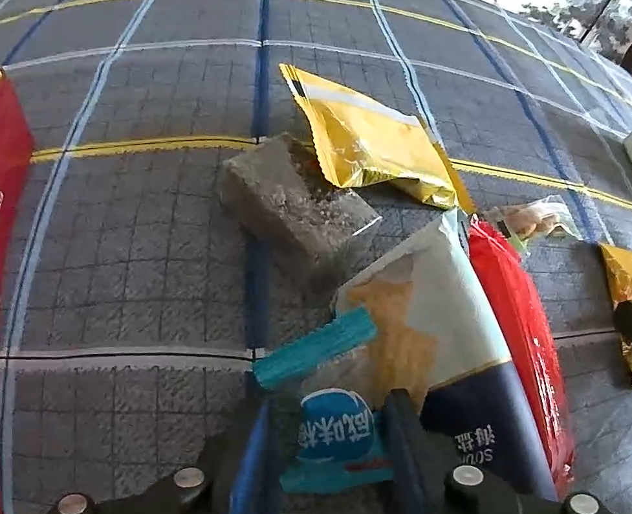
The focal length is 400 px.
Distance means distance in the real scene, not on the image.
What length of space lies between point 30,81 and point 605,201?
1.385 ft

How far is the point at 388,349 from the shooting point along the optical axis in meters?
0.125

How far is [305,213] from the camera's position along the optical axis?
0.144m

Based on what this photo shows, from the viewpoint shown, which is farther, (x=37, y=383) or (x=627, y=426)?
(x=627, y=426)

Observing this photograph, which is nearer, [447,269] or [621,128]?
[447,269]

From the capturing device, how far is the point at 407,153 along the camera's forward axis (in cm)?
17.9

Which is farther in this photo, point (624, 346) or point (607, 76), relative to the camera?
point (607, 76)

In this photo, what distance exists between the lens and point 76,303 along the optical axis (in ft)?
0.447

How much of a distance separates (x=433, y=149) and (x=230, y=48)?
155 mm

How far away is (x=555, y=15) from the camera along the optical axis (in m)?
0.878

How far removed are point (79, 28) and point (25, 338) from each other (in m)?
0.263

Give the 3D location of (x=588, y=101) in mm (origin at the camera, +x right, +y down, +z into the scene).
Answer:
(296, -182, 342)

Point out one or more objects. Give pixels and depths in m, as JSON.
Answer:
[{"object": "red packet", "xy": [519, 326], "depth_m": 0.125}, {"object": "grey crumbly bar", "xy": [293, 203], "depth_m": 0.145}, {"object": "small teal snack packet", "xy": [332, 433], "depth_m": 0.105}]

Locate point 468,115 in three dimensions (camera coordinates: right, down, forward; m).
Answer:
(0.104, -0.100, 0.251)

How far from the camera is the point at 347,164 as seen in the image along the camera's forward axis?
15.4 cm

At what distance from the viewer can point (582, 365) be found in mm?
164

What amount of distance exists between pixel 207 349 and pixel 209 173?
8.5 centimetres

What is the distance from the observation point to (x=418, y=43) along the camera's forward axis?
0.983 ft
